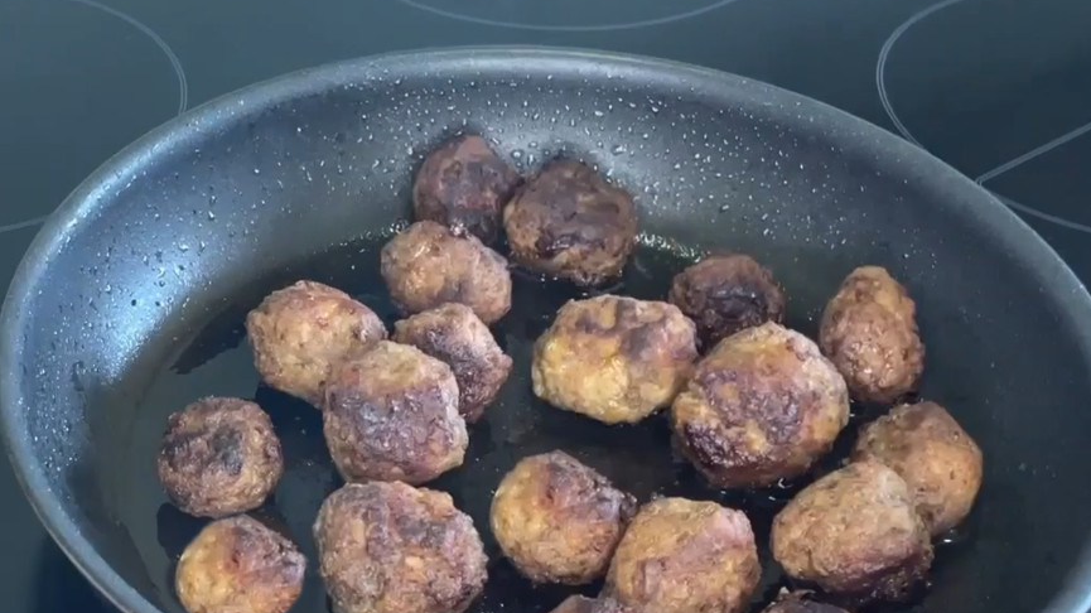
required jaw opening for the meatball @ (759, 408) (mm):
38
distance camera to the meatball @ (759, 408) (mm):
498
